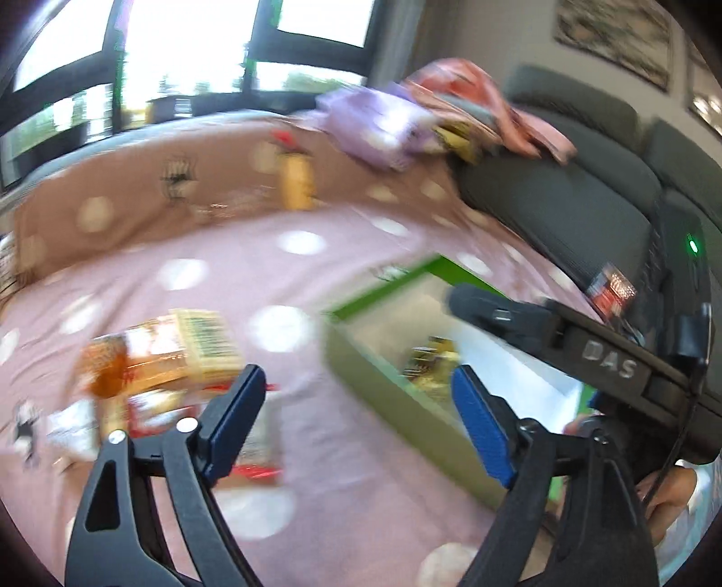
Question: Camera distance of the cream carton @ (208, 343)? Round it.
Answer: 0.24 meters

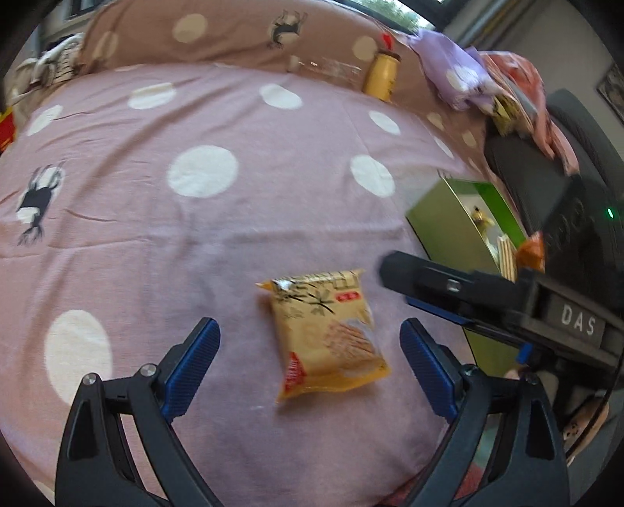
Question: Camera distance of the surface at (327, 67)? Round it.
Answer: 0.39 meters

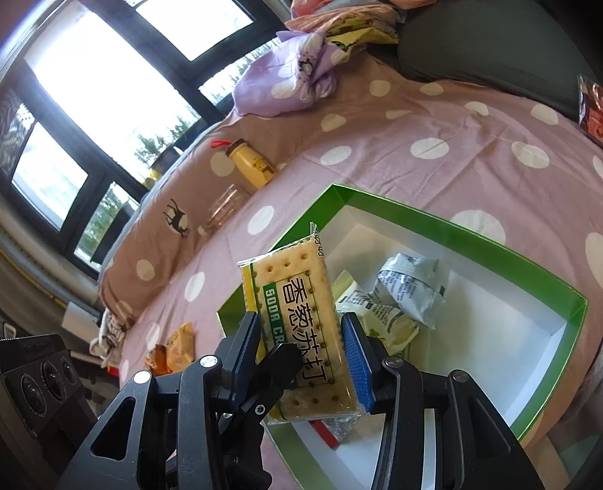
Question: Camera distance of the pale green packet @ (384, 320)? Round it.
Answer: 0.15 meters

